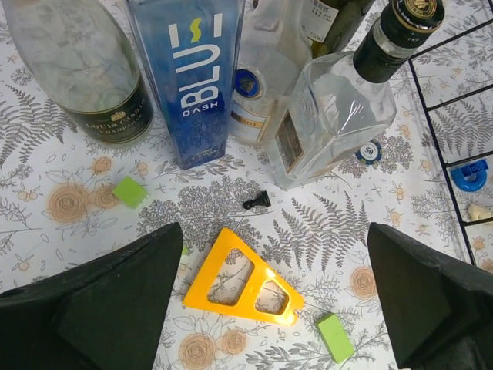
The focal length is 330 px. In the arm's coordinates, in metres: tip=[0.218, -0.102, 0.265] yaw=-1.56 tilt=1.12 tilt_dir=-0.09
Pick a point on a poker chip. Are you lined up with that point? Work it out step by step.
Poker chip: pixel (368, 154)
Spot straight below the gripper: (234, 254)
Gap right in the image ~ 0.178 m
Gap up in the image ~ 0.137 m
Image right, in the arm's axes = (cos(yaw), sin(yaw)) = (cos(-1.56), sin(-1.56)) = (0.011, -1.000)
Image up, in the arm's axes = (-sin(yaw), cos(yaw)) = (1.000, 0.011)
Move = gap right * image right + gap up * image up = 0.178 * (0.011, -1.000) + 0.137 * (1.000, 0.011) = (0.139, -0.176) m
Target = tip + move = (0.218, -0.102) + (0.139, -0.176) = (0.357, -0.278) m
Distance to move = sqrt(0.139**2 + (-0.176)**2) = 0.224 m
Lined up (within 0.02 m)? 0.224 >= 0.02, so no
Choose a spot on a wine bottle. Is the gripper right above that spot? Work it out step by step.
Wine bottle: pixel (332, 17)
Spot straight below the gripper: (234, 254)
Gap right in the image ~ 0.069 m
Gap up in the image ~ 0.203 m
Image right, in the arm's axes = (cos(yaw), sin(yaw)) = (cos(-1.56), sin(-1.56)) = (0.011, -1.000)
Image up, in the arm's axes = (-sin(yaw), cos(yaw)) = (1.000, 0.011)
Move = gap right * image right + gap up * image up = 0.069 * (0.011, -1.000) + 0.203 * (1.000, 0.011) = (0.204, -0.067) m
Target = tip + move = (0.218, -0.102) + (0.204, -0.067) = (0.422, -0.169) m
Distance to move = sqrt(0.204**2 + (-0.067)**2) = 0.215 m
Lined up (within 0.02 m)? 0.215 >= 0.02, so no
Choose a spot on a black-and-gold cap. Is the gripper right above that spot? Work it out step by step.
Black-and-gold cap: pixel (411, 17)
Spot straight below the gripper: (234, 254)
Gap right in the image ~ 0.066 m
Gap up in the image ~ 0.107 m
Image right, in the arm's axes = (cos(yaw), sin(yaw)) = (cos(-1.56), sin(-1.56)) = (0.011, -1.000)
Image up, in the arm's axes = (-sin(yaw), cos(yaw)) = (1.000, 0.011)
Move = gap right * image right + gap up * image up = 0.066 * (0.011, -1.000) + 0.107 * (1.000, 0.011) = (0.108, -0.065) m
Target = tip + move = (0.218, -0.102) + (0.108, -0.065) = (0.326, -0.167) m
Distance to move = sqrt(0.108**2 + (-0.065)**2) = 0.126 m
Lined up (within 0.02 m)? 0.126 >= 0.02, so no
